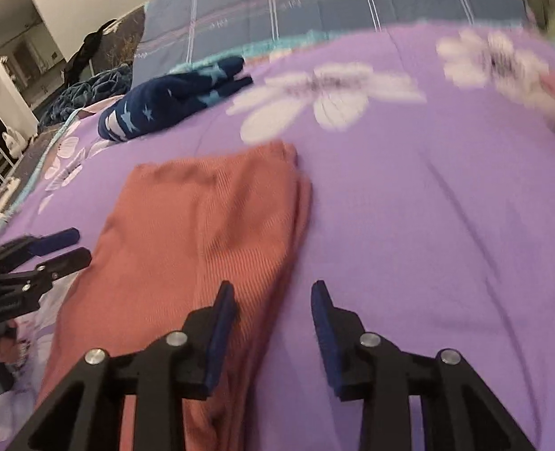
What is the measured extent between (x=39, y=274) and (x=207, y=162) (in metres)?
0.172

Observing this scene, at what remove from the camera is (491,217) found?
0.120 metres

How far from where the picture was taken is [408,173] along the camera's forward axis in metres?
0.162

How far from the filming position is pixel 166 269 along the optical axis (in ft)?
0.568

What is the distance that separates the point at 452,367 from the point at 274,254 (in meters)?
0.106

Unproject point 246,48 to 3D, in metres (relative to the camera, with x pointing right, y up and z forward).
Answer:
(-0.094, 0.548, 0.722)

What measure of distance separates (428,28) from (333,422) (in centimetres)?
63.2

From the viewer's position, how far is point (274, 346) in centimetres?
12.4

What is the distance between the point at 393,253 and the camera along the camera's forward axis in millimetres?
133

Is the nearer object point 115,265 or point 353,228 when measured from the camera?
point 353,228

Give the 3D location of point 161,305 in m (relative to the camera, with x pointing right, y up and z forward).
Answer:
(-0.071, -0.050, 0.154)

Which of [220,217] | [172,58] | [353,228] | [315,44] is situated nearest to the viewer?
[353,228]

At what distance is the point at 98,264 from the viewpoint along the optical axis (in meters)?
0.207

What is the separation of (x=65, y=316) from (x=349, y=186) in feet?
0.818

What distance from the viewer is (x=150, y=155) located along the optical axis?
0.319 metres

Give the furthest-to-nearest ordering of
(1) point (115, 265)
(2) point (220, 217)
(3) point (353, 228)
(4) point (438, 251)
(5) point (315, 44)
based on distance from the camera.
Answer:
(5) point (315, 44), (1) point (115, 265), (2) point (220, 217), (3) point (353, 228), (4) point (438, 251)

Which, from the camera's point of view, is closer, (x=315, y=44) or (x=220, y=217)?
(x=220, y=217)

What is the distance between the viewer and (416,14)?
55.4 centimetres

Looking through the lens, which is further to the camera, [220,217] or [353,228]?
[220,217]

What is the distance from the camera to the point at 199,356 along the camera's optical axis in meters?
0.076

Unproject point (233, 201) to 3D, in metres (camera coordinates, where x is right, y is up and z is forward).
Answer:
(-0.029, 0.016, 0.176)

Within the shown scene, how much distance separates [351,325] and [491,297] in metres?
0.074

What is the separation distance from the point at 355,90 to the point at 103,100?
2.761 feet
